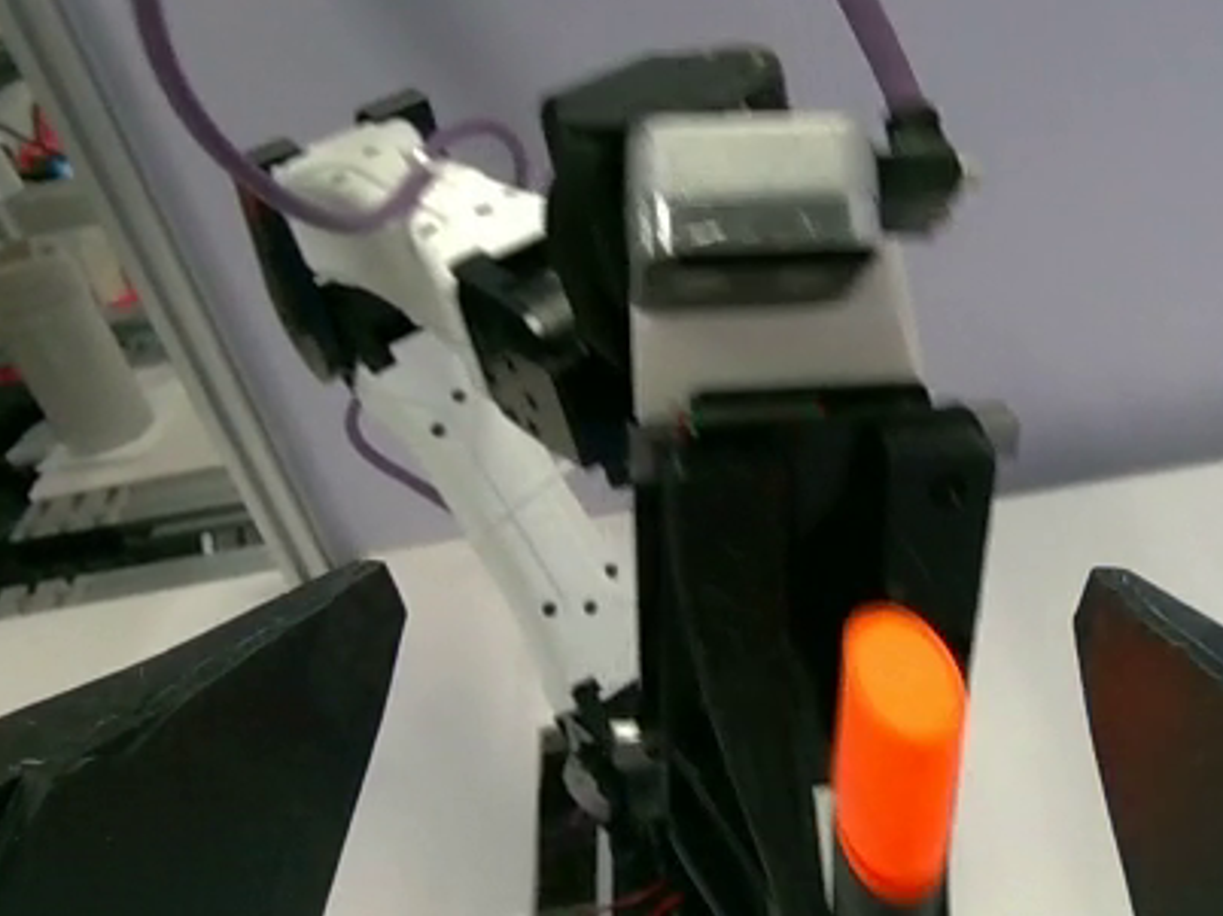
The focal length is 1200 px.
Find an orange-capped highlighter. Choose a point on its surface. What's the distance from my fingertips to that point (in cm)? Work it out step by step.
Where the fingertips would meet: pixel (730, 592), depth ≈ 14.9 cm
Orange-capped highlighter: pixel (905, 689), depth ≈ 16.8 cm
Ahead = object depth − fingertip depth = 16.8 − 14.9 = 1.9 cm
Right of the fingertips ≈ 2.4 cm
Down from the fingertips ≈ 1.6 cm
Distance = √(ahead² + right² + down²) = √(1.9² + 2.4² + 1.6²) = 3.5 cm
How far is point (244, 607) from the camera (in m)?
0.877
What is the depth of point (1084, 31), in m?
0.730
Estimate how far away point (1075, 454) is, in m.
0.915
